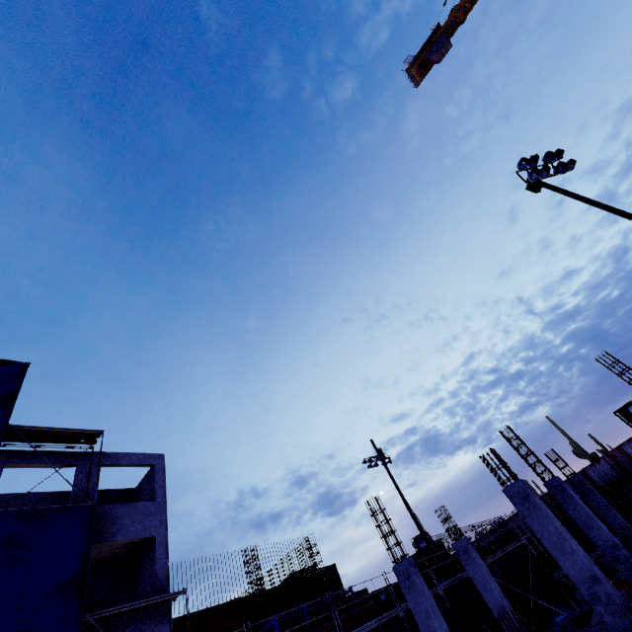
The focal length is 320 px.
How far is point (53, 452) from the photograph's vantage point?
654 inches

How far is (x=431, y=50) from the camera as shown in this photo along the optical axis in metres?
43.7

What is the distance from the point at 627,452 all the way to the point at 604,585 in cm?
3237

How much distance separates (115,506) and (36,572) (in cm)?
468

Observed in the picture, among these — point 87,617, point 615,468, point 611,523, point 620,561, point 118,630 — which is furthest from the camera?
point 615,468

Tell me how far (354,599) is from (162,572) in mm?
10492

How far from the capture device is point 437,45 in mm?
42969

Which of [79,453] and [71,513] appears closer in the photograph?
[71,513]

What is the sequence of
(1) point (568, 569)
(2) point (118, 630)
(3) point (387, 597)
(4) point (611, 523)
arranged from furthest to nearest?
(3) point (387, 597), (4) point (611, 523), (2) point (118, 630), (1) point (568, 569)

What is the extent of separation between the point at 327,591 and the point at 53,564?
15402 millimetres

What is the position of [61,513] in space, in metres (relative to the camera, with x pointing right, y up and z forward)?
(-10.93, -8.51, 13.58)

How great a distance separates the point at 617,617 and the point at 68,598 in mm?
17333

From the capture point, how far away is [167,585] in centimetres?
1541

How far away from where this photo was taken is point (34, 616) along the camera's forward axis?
36.2ft

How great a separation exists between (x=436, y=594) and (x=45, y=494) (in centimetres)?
2384

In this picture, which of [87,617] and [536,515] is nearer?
[536,515]

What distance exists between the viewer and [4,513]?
493 inches

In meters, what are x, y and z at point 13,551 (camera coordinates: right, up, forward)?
(-11.39, -8.86, 11.89)

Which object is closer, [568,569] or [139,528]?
[568,569]

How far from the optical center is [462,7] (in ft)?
138

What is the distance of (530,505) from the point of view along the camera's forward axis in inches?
361

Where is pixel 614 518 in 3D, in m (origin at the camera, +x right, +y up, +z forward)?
(13.80, -9.38, 14.60)

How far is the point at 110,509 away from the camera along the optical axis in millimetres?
16297
